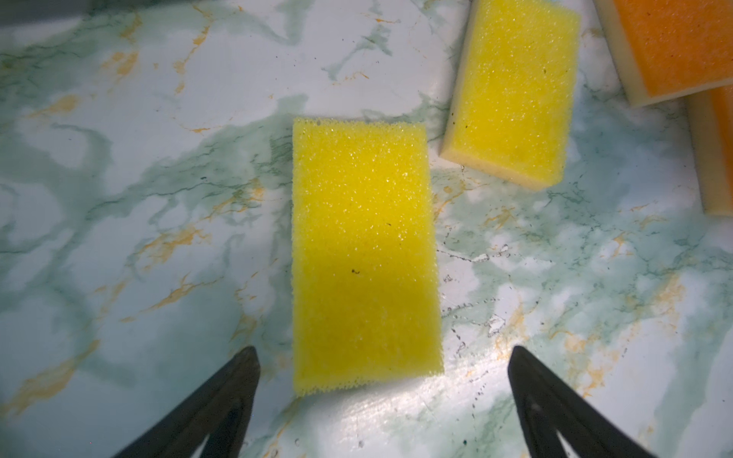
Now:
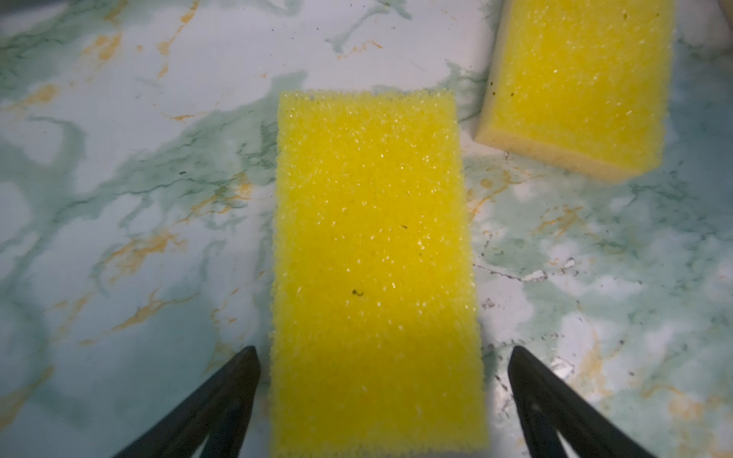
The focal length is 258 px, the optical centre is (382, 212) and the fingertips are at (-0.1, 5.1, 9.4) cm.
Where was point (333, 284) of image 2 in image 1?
[337, 265]
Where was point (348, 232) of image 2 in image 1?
[348, 228]
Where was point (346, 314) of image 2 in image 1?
[347, 286]
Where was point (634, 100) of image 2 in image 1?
[548, 133]
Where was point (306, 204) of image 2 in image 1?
[316, 207]
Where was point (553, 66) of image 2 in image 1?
[495, 106]
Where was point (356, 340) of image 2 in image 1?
[354, 304]
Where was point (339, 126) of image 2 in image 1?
[340, 147]
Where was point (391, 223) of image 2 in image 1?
[379, 221]
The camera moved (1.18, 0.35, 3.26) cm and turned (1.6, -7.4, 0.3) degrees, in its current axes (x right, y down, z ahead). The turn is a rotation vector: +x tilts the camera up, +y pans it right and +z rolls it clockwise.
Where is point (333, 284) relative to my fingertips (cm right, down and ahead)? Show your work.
In image 1: (337, 265)
Lens distortion: small
Corrected for the turn = (337, 265) rotated by (-1.6, 7.4, -0.3) degrees = (371, 272)
Disparity in x = 371 − 333 = 38 px
Pixels from centre = 371 − 382 = -11 px
Depth = (focal length × move right − pixels from centre × move ahead) ÷ disparity = (258 × 1.18 − (-11) × 3.26) ÷ 38 = (304.44 − (-35.86)) ÷ 38 = 340.3 ÷ 38 = 9.0 cm
Right of the camera ≈ -1.7 cm
Down from the camera ≈ 2.3 cm
Offset = (right, down, depth) − fingertips = (-1.7, 2.3, 9.0) − (-0.1, 5.1, 9.4) = (-1.6, -2.8, -0.4) cm
Between the fingers? no
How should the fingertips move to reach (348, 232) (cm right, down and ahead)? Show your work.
In image 1: (348, 228)
Lens distortion: small
Corrected for the turn = (348, 228) rotated by (-1.6, 7.4, -0.3) degrees = (382, 235)
Disparity in x = 382 − 348 = 34 px
Pixels from centre = 382 − 382 = 0 px
Depth = (focal length × move right − pixels from centre × move ahead) ÷ disparity = (258 × 1.18 − 0 × 3.26) ÷ 34 = (304.44 − 0) ÷ 34 = 304.44 ÷ 34 = 9.0 cm
Right of the camera = (x − centre x) × depth ÷ focal length = (348 − 382) × 9.0 ÷ 258 = -1.2 cm
Down from the camera = (y − centre y) × depth ÷ focal length = (232 − 212) × 9.0 ÷ 258 = 0.7 cm
Offset = (right, down, depth) − fingertips = (-1.2, 0.7, 9.0) − (-0.1, 5.1, 9.4) = (-1.1, -4.4, -0.4) cm
Between the fingers? no
